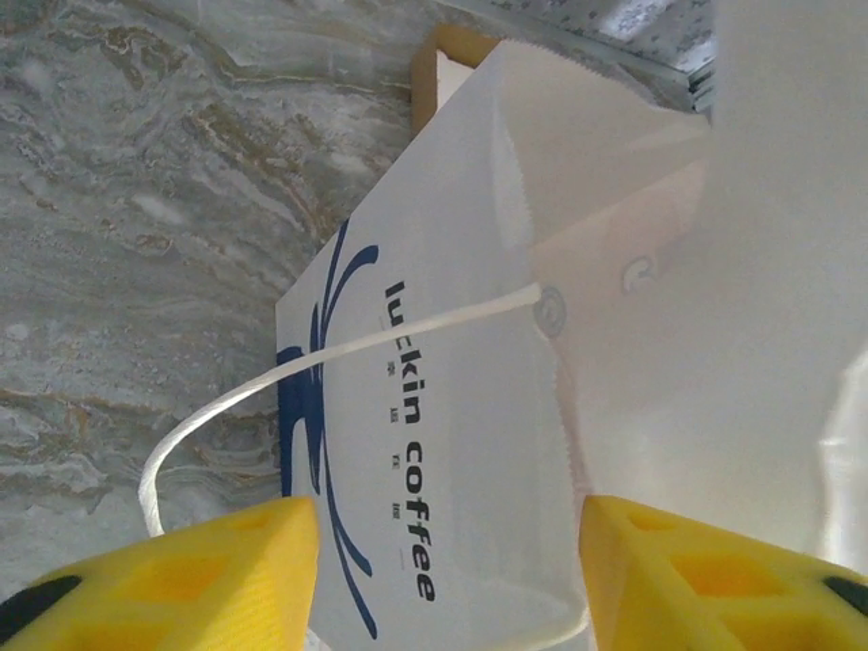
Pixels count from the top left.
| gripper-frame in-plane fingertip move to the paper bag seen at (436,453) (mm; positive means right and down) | (-4, 41) |
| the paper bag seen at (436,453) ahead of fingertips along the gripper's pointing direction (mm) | 71 |
